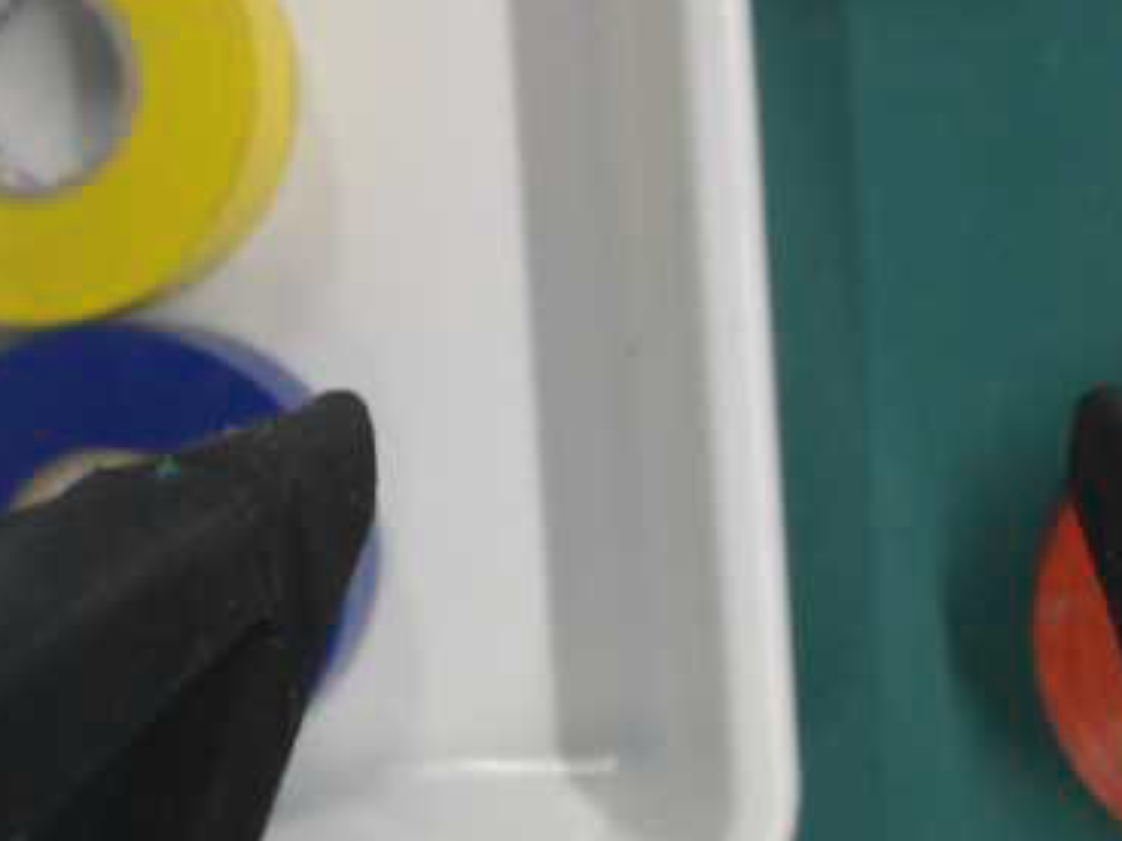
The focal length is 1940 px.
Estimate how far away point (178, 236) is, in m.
0.298
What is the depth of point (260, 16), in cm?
30.1
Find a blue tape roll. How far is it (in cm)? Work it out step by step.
Location: (96, 388)
Opposite edges: (46, 333), (90, 450)
Apparent size = √((90 − 46)² + (450 − 333)²) = 125 px
Physical size ≈ 2.0 cm
Depth = focal length × physical size ÷ apparent size = 1940 × 2.0 ÷ 125 = 31.0 cm
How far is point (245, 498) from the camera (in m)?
0.137
